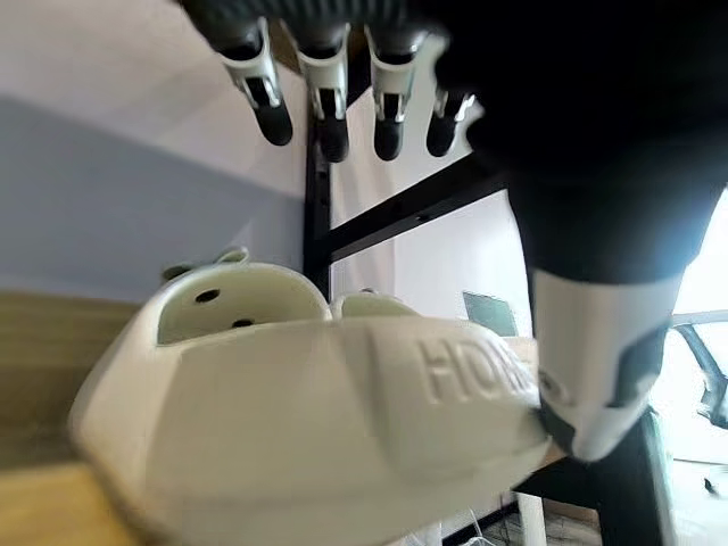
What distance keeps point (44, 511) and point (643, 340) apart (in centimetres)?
12.3

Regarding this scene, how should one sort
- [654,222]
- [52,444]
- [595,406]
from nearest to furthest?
[654,222]
[595,406]
[52,444]

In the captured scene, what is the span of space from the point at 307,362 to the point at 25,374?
210 millimetres

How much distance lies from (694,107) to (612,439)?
0.070 metres

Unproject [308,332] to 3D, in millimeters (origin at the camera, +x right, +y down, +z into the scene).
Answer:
(-17, 16, 89)

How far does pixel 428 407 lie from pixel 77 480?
0.081m

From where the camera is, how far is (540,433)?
85 millimetres

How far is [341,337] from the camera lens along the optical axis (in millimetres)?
88

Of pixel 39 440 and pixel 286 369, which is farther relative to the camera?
pixel 39 440

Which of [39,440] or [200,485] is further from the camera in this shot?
[39,440]

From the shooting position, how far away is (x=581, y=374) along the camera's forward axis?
68 mm

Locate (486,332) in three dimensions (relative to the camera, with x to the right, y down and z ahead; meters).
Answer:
(0.033, 0.018, 0.098)

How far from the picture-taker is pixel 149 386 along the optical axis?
8.7 centimetres

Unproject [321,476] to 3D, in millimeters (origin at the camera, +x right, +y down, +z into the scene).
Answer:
(-11, 44, 73)

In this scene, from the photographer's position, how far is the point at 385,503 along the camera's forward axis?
0.247ft

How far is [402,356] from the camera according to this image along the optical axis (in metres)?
0.084

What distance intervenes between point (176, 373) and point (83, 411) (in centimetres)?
3.6

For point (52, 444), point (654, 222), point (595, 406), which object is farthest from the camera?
point (52, 444)

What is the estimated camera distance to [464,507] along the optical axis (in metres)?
0.080

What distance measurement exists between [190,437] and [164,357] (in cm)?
2.5

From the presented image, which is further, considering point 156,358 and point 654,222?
point 156,358

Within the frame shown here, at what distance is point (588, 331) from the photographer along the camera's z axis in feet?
0.207

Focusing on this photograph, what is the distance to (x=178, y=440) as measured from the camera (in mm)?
76
